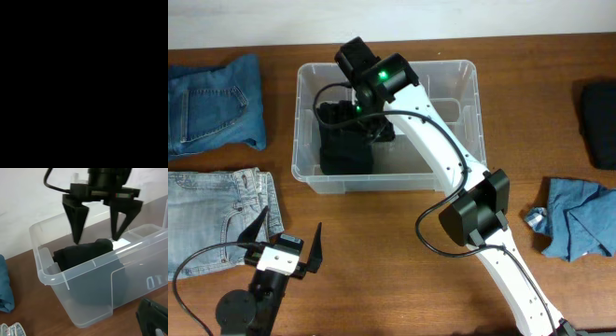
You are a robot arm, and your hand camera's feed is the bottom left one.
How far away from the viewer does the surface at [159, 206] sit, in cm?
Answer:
Approx. 46.5cm
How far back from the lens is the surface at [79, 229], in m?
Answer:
Approx. 0.258m
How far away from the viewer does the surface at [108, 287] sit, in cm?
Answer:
Approx. 26.0cm
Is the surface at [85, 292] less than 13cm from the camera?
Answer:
No
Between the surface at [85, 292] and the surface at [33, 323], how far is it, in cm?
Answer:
Approx. 14.3cm
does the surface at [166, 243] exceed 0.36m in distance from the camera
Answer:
No
